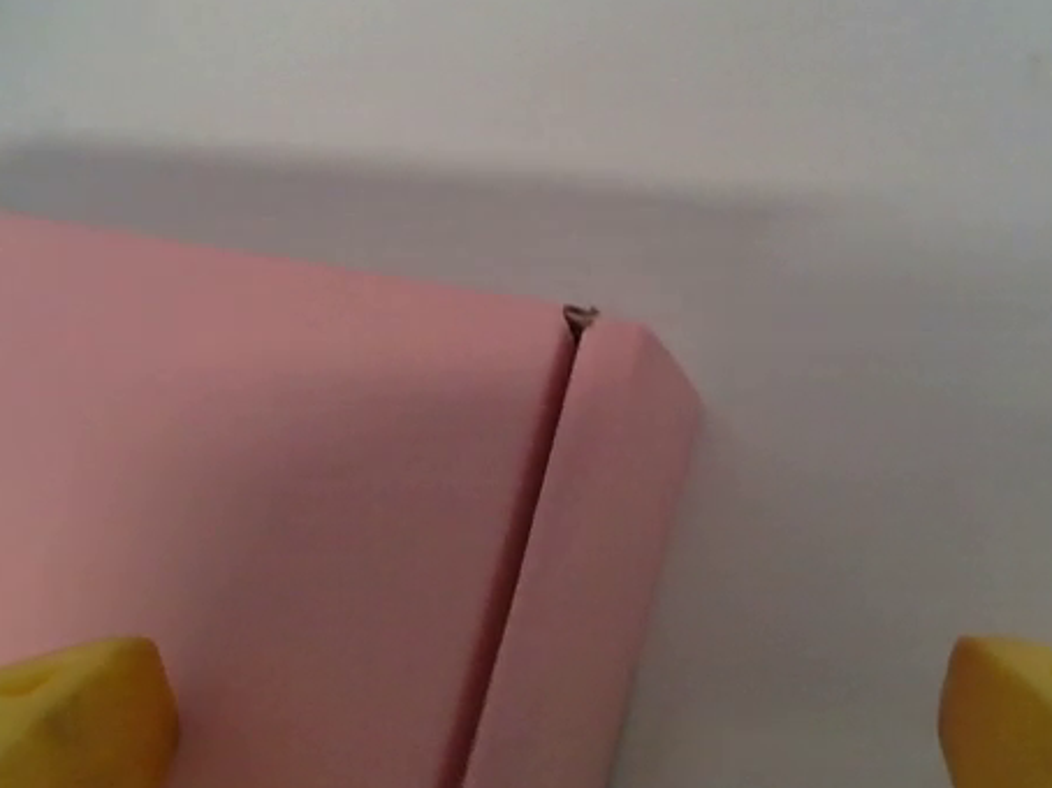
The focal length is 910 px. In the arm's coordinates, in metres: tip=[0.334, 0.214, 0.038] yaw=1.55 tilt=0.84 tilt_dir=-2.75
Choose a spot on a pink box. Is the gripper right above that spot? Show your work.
Pink box: at (376, 499)
Spot straight below the gripper: (562, 674)
Offset right in the image ≈ -0.015 m
Offset up in the image ≈ 0.018 m
Image right, in the arm's axes = (cos(yaw), sin(yaw)) = (cos(1.55), sin(1.55)) = (0.021, 1.000)
Image up, in the arm's axes = (-sin(yaw), cos(yaw)) = (-1.000, 0.021)
Move = offset right · image right + offset up · image up = -0.015 · (0.021, 1.000) + 0.018 · (-1.000, 0.021) = (-0.018, -0.015) m
New position = tip + move = (0.334, 0.214) + (-0.018, -0.015) = (0.316, 0.199) m
Distance to move = √((-0.018)² + (-0.015)²) = 0.023 m
Lined up (within 0.02 m)? 0.023 ≥ 0.02, so no
